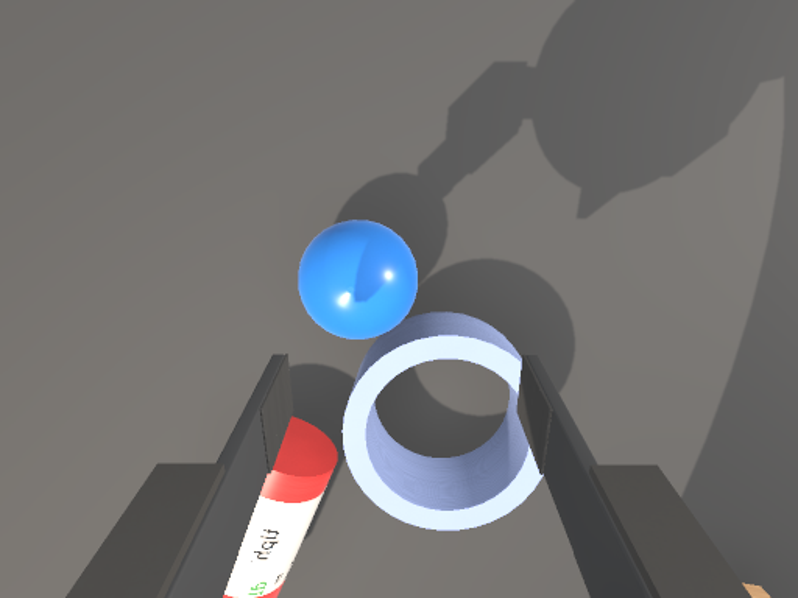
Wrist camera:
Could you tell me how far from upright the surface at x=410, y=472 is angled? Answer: ~0°.
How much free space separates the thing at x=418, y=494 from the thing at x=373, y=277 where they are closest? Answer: ~5 mm.
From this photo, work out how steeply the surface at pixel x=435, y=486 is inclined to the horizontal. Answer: ~90°.
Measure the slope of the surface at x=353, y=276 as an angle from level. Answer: ~11°.
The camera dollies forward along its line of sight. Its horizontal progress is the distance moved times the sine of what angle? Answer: ~11°.
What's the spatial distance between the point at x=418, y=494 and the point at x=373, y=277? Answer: ~114 mm.
